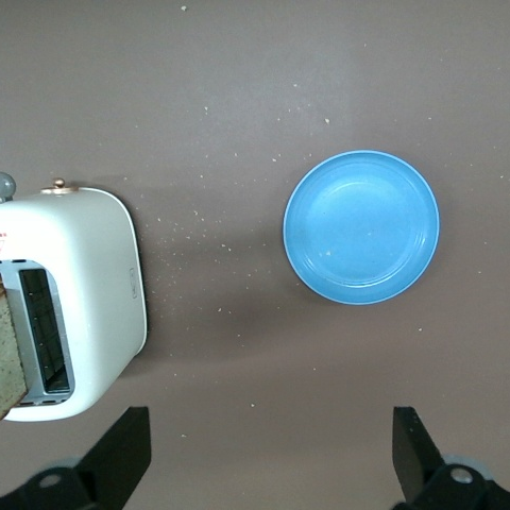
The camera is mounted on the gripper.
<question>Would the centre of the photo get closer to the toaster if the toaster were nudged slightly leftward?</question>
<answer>no</answer>
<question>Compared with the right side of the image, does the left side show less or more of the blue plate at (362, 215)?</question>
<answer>less</answer>
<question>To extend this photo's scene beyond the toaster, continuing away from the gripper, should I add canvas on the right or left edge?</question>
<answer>left</answer>
